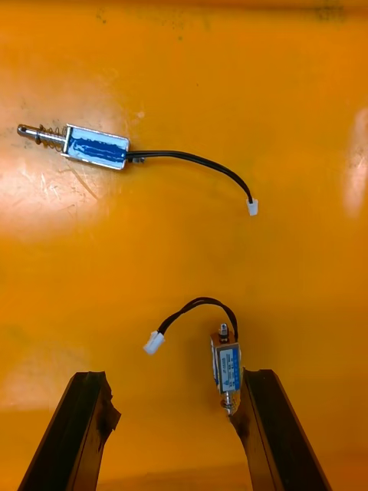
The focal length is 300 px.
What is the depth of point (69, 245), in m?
0.161
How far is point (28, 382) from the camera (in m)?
0.169
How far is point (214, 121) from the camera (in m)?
0.161
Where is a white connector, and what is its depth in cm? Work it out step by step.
Pixel: (156, 340)
Opposite edges: (147, 353), (160, 333)
Size in pixels = √((160 - 147)² + (353 - 333)²) = 24 px
Physical size ≈ 1.4 cm
Depth = focal length · physical size / size in pixels = 300 · 1.4 / 24 = 17.5 cm
